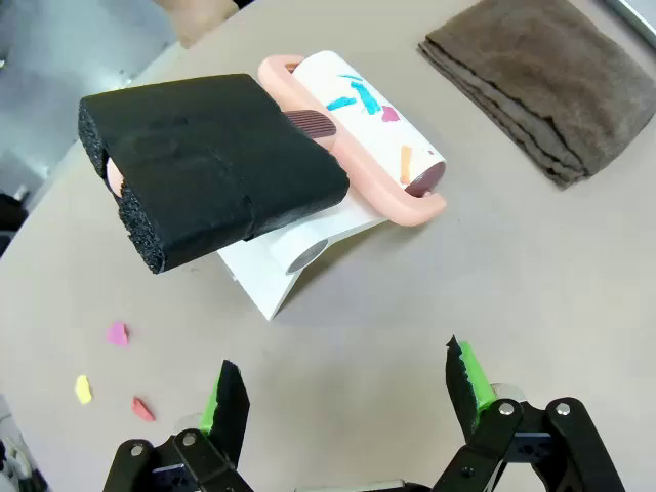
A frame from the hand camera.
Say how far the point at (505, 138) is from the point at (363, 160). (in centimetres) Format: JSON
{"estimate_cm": 13.0}
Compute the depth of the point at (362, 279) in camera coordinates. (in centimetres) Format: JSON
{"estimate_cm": 23.9}
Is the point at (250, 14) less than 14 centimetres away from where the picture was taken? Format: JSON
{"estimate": false}
